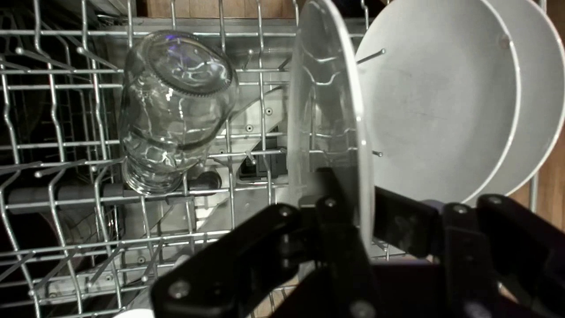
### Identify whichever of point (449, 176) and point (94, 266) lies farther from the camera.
point (94, 266)

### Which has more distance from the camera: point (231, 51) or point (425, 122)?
point (231, 51)

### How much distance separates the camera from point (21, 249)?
31.6 cm

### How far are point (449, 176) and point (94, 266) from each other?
38.0 cm

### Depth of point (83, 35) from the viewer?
31.0 cm

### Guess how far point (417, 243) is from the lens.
9.7 cm

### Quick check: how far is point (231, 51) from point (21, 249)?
28.8 cm

